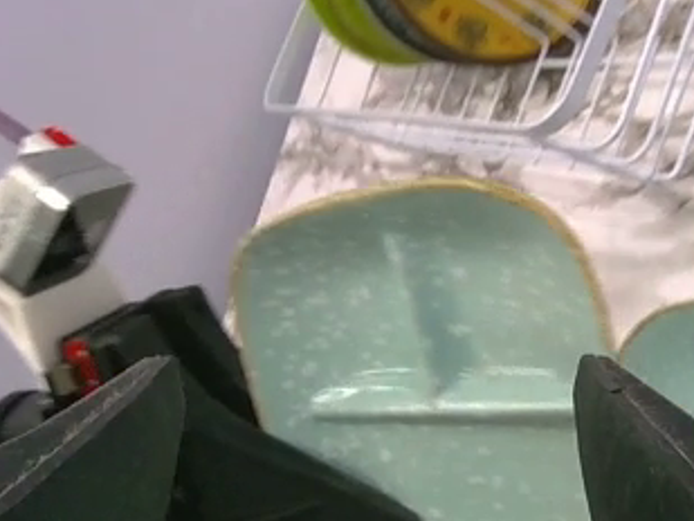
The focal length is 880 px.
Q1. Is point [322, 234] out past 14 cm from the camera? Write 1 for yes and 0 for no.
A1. 1

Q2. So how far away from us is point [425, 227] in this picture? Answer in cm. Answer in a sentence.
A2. In this image, the depth of point [425, 227] is roughly 24.7 cm.

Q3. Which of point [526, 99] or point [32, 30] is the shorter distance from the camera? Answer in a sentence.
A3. Looking at point [526, 99] and point [32, 30], what sits nearer the lens is point [526, 99].

